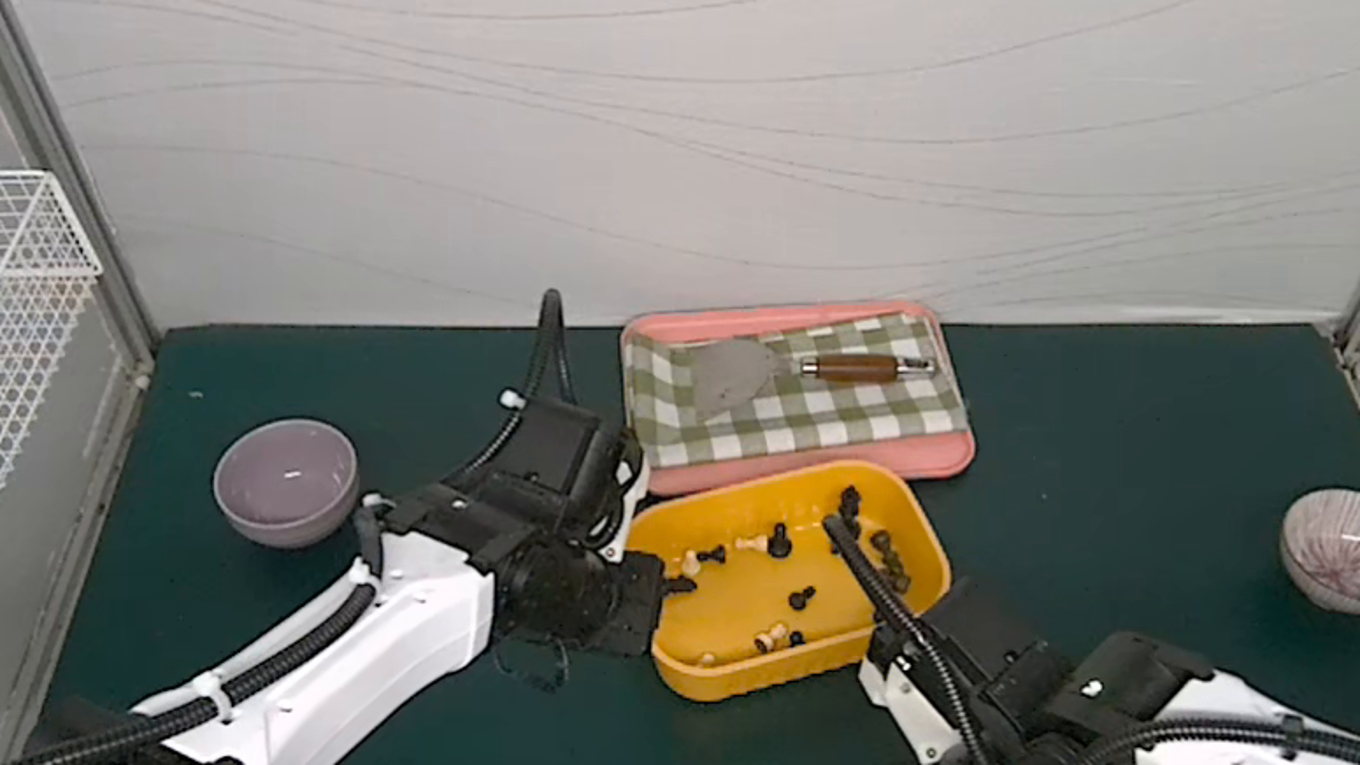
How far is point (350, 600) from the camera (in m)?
0.563
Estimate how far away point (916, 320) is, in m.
1.240
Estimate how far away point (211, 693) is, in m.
0.491
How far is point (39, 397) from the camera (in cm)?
75.0
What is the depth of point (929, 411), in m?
1.164
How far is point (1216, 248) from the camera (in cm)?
121.7
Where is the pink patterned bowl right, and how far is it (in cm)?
(1345, 550), 106.0 cm
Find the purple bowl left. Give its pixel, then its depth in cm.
(290, 481), 107.8 cm
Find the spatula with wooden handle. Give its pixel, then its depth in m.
(725, 372), 1.192 m
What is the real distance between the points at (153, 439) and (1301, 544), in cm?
99.4
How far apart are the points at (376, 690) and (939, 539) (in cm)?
55.7
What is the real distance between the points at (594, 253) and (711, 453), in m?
0.226
